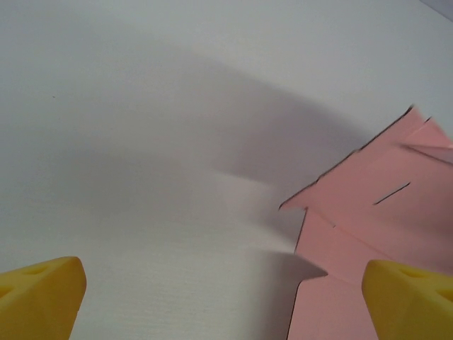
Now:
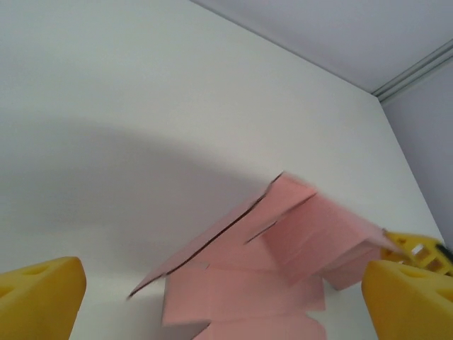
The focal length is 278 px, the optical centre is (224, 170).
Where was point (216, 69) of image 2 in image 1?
[356, 18]
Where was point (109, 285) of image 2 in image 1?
[255, 191]
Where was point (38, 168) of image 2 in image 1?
[208, 82]
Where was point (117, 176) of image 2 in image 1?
[265, 102]
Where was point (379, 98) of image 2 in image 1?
out of view
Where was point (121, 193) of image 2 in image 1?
[267, 117]
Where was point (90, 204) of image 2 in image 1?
[244, 120]
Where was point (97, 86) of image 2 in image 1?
[253, 19]
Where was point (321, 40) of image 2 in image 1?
out of view
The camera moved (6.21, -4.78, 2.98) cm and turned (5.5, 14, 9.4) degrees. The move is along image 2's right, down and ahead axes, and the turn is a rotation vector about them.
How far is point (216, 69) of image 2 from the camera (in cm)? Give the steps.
Same point in image 1: (356, 18)
Lens distortion: small
With the camera's turn undone = (356, 18) rotated by (-5.5, -14, -9.4) degrees = (255, 48)
Parallax in x = 255 - 216 = 39 px
Pixels from centre = 255 - 224 = 31 px
Depth = (focal length · move right - pixels from centre · move ahead) / parallax = (278 · 6.21 - 31 · 2.98) / 39 = (1726.38 - 92.38) / 39 = 1634 / 39 = 41.9 cm
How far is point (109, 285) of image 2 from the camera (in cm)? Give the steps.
Same point in image 1: (255, 191)
Lens distortion: small
With the camera's turn undone = (255, 191) rotated by (-5.5, -14, -9.4) degrees = (192, 218)
Parallax in x = 192 - 109 = 83 px
Pixels from centre = 192 - 224 = -32 px
Depth = (focal length · move right - pixels from centre · move ahead) / parallax = (278 · 6.21 - (-32) · 2.98) / 83 = (1726.38 - (-95.36)) / 83 = 1821.74 / 83 = 21.9 cm
